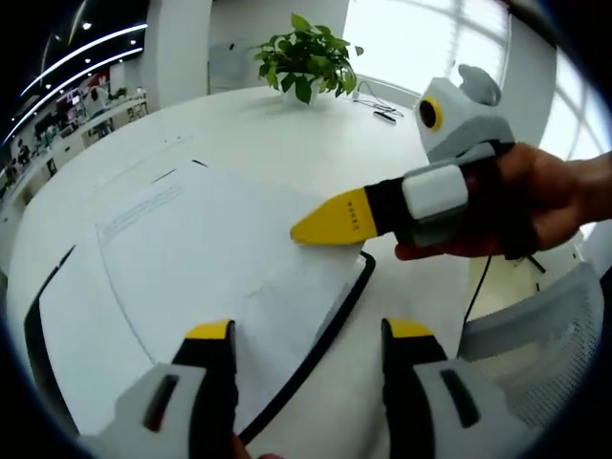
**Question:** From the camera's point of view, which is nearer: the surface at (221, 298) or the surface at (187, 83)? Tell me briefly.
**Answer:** Going with the surface at (221, 298).

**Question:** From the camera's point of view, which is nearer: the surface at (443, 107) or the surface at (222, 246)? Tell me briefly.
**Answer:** Going with the surface at (443, 107).

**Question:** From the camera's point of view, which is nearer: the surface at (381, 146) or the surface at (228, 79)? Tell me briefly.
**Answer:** Going with the surface at (381, 146).

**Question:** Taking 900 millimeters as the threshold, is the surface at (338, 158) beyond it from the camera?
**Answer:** no

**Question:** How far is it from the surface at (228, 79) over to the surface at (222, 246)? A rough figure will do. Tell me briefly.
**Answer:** That's roughly 3411 millimeters.

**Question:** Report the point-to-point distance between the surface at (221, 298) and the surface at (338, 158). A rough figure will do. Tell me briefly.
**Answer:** About 301 millimeters.

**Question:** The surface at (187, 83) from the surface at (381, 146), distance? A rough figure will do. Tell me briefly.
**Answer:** Around 2802 millimeters.

